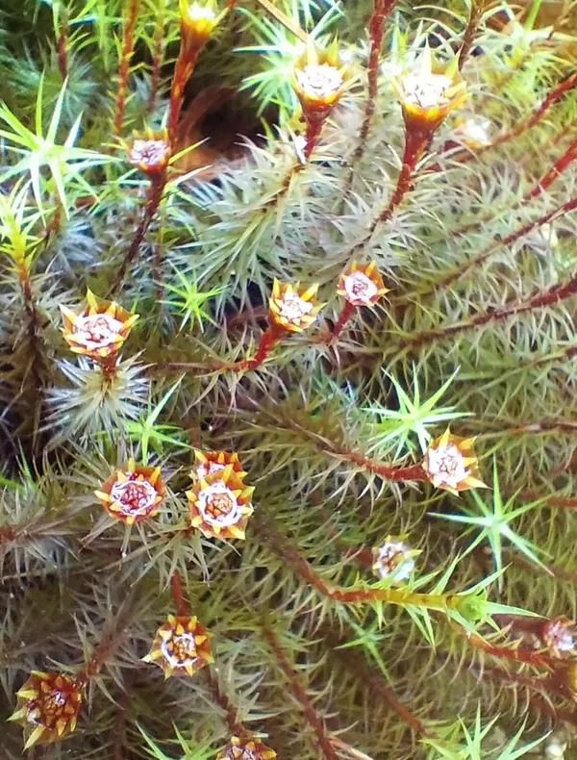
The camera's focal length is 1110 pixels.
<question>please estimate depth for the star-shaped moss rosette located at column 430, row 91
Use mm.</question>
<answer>approx. 101 mm</answer>
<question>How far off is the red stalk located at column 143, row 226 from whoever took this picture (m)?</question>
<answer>approx. 0.120 m</answer>
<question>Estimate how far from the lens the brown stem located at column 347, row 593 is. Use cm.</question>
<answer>approx. 11.6 cm</answer>
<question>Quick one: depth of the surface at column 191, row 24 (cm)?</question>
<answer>approx. 10.2 cm</answer>
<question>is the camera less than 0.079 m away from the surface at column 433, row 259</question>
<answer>no</answer>
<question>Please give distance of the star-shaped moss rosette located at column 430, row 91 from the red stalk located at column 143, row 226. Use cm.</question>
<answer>approx. 3.5 cm</answer>
